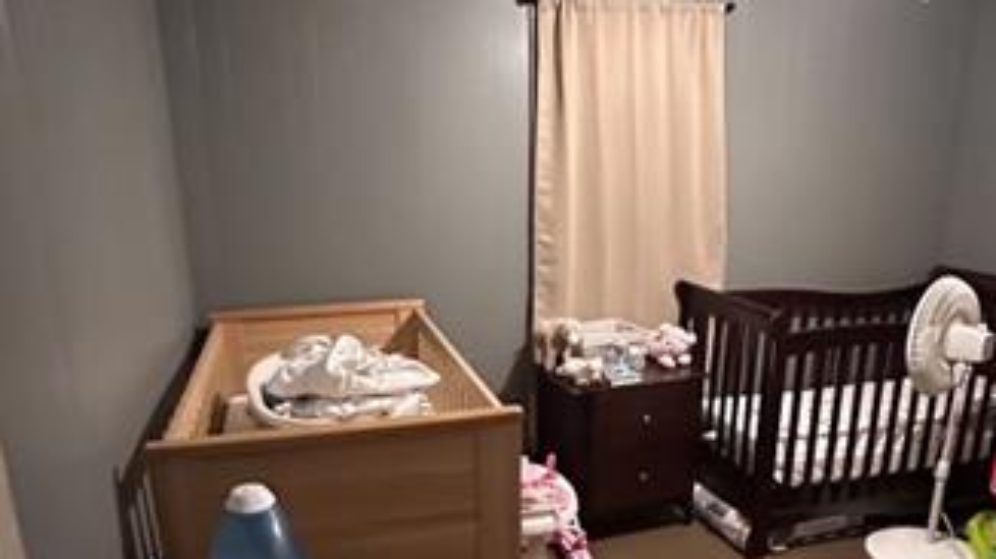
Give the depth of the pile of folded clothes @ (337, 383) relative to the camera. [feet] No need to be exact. 7
